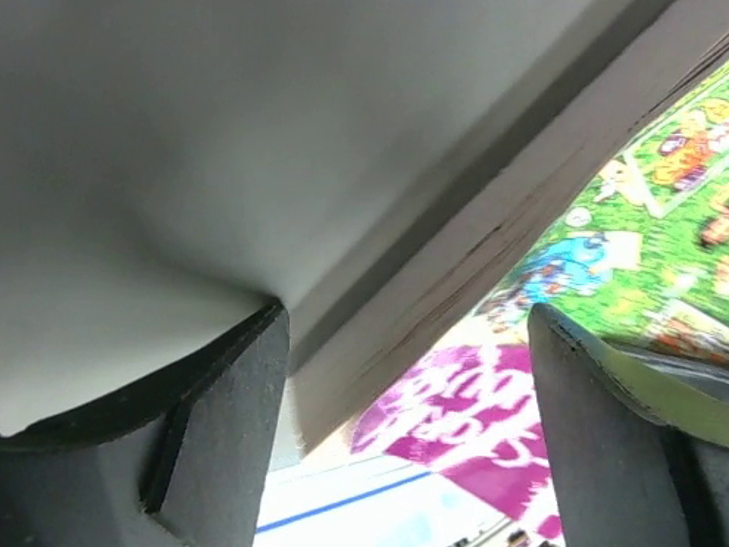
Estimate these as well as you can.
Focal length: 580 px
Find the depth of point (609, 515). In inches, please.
Somewhere near 3.4 in.

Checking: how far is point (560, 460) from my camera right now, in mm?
Its depth is about 116 mm.

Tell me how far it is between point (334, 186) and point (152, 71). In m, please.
It's about 0.048 m.

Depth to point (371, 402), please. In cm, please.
I'd say 16.4 cm.

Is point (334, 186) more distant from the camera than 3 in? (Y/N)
Y

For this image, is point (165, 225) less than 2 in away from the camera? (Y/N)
N

